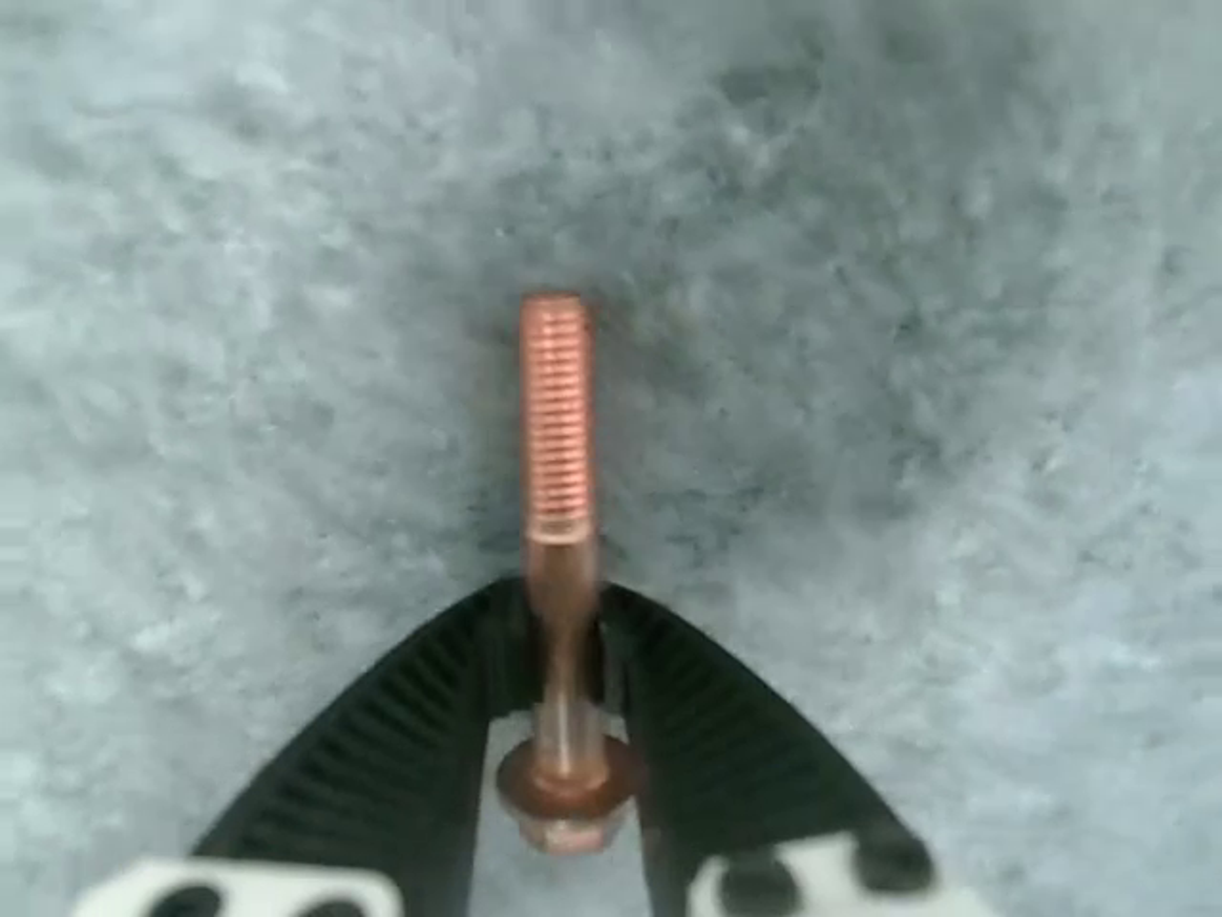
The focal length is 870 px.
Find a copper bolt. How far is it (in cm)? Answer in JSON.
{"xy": [558, 442], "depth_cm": 11.0}
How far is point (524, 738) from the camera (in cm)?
13.1
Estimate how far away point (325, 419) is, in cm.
11.5
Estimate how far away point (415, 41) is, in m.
0.10
